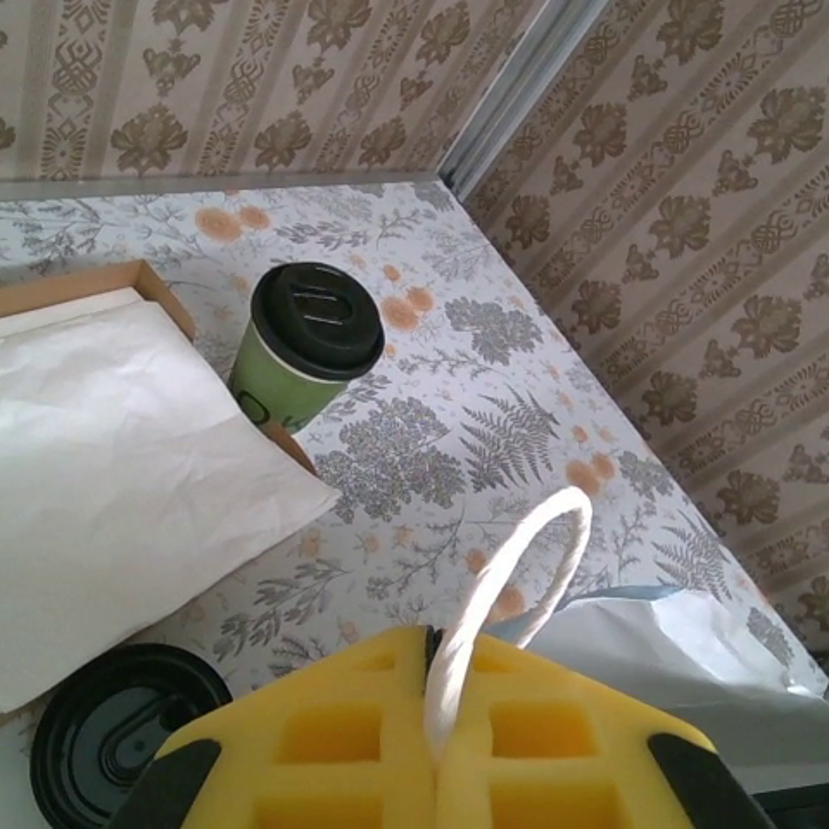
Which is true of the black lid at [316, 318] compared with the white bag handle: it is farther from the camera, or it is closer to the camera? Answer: farther
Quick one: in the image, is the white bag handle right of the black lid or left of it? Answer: right
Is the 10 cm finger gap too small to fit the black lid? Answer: no
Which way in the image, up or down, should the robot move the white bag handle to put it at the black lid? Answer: up
